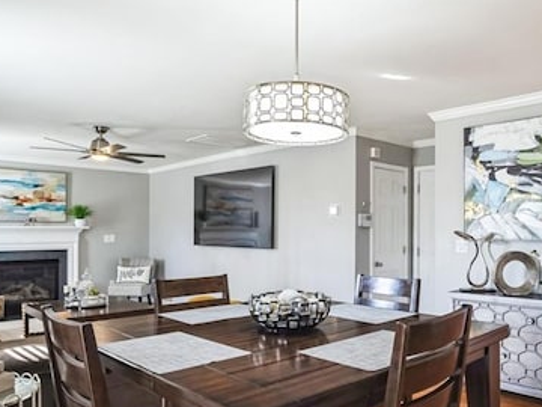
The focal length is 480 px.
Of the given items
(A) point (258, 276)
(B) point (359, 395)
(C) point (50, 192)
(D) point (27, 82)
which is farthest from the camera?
(C) point (50, 192)

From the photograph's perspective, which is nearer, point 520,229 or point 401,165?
point 520,229

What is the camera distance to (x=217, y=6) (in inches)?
94.3

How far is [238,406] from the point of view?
112 cm

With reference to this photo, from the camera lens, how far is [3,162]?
7322 mm

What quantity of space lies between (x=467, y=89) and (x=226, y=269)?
422 centimetres

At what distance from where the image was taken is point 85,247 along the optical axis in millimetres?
7787

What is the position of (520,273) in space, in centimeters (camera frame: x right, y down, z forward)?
(188, 53, 340)

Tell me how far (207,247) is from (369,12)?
16.7 feet

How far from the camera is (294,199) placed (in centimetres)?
555

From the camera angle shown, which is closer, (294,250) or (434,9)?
(434,9)

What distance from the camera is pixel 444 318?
128 centimetres

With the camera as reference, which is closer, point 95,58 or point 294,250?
point 95,58

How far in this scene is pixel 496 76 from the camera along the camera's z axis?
309 cm

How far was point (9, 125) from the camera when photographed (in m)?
5.38

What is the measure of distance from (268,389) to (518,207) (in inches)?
117

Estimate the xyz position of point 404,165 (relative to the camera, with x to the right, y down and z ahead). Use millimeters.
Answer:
(1521, -434, 5356)

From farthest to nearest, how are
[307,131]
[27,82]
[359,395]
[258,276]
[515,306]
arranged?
[258,276] > [27,82] > [515,306] > [307,131] > [359,395]

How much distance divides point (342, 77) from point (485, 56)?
3.12ft

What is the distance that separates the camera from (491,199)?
11.9 ft

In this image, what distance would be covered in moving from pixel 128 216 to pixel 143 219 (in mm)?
252

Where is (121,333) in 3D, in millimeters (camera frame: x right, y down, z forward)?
(-574, 513, 1959)

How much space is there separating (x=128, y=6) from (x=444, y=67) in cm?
183
